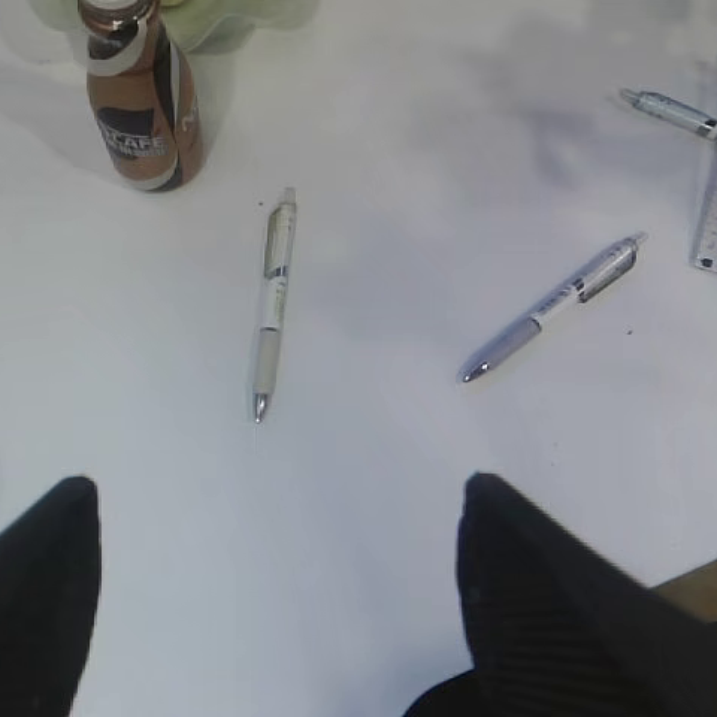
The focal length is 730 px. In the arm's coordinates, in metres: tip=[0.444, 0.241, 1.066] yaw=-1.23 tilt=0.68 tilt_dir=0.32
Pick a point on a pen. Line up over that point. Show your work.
Pen: at (617, 257)
Spot straight below the gripper: (261, 558)
Error right in the picture ≈ 0.209 m
Error up in the picture ≈ 0.173 m
Picture right, in the arm's axes = (cos(yaw), sin(yaw)) = (cos(-1.23), sin(-1.23)) = (0.334, -0.942)
Picture up, in the arm's axes = (-sin(yaw), cos(yaw)) = (0.942, 0.334)
Move = error right × picture right + error up × picture up = 0.209 × (0.334, -0.942) + 0.173 × (0.942, 0.334) = (0.233, -0.139) m
Target = tip + move = (0.444, 0.241) + (0.233, -0.139) = (0.677, 0.102) m
Distance to move = √(0.233² + (-0.139)²) = 0.271 m
Lined up before moving (within 0.02 m)? 0.271 ≥ 0.02, so no
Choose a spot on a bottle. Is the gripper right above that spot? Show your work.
Bottle: at (142, 96)
Spot straight below the gripper: (261, 558)
Error right in the picture ≈ -0.063 m
Error up in the picture ≈ 0.221 m
Picture right, in the arm's axes = (cos(yaw), sin(yaw)) = (cos(-1.23), sin(-1.23)) = (0.334, -0.942)
Picture up, in the arm's axes = (-sin(yaw), cos(yaw)) = (0.942, 0.334)
Move = error right × picture right + error up × picture up = -0.063 × (0.334, -0.942) + 0.221 × (0.942, 0.334) = (0.187, 0.133) m
Target = tip + move = (0.444, 0.241) + (0.187, 0.133) = (0.631, 0.374) m
Distance to move = √(0.187² + 0.133²) = 0.229 m
Lined up (within 0.02 m)? 0.229 ≥ 0.02, so no
